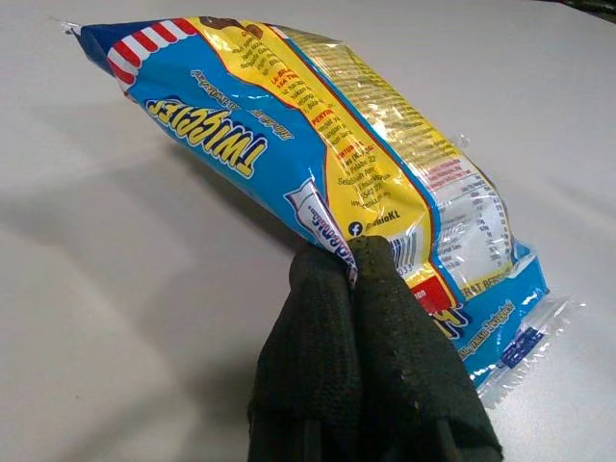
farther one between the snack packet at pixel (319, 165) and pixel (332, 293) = the snack packet at pixel (319, 165)
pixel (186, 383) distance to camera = 10.3 centimetres
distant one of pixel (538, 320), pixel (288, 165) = pixel (538, 320)
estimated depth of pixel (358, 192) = 10.6 centimetres
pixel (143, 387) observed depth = 10.0 centimetres
